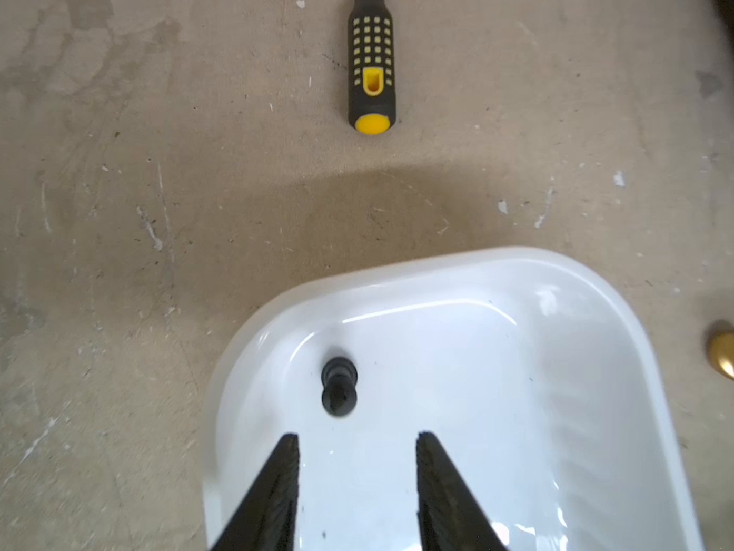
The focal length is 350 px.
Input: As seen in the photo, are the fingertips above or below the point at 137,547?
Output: Above.
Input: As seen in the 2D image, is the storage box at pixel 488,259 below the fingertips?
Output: No.
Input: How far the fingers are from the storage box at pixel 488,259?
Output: 0.075 m.
